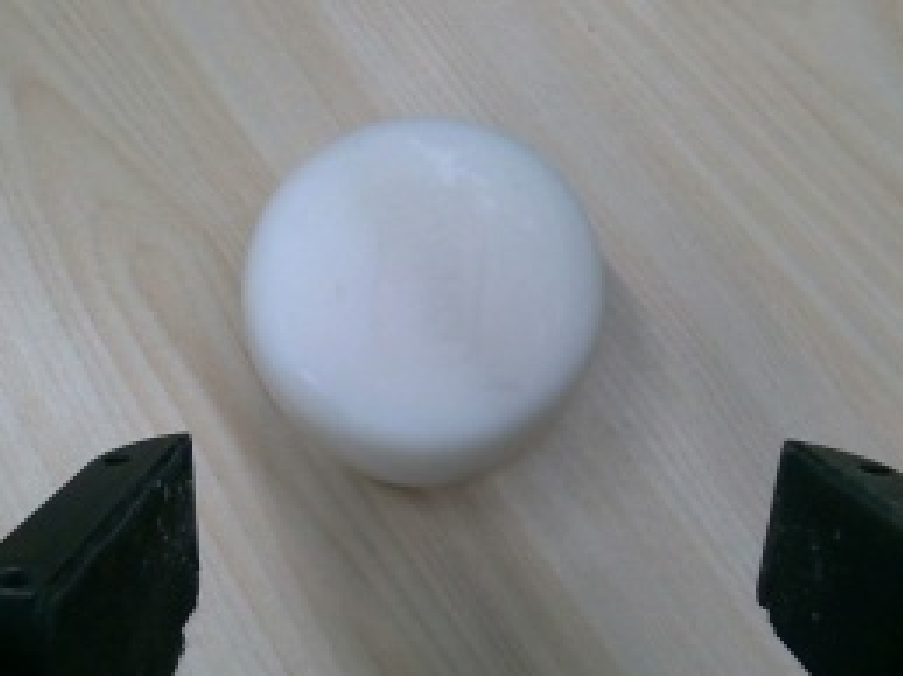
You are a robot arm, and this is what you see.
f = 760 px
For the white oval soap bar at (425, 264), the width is 6.3 cm.
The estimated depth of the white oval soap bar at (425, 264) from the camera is 13.0 cm.
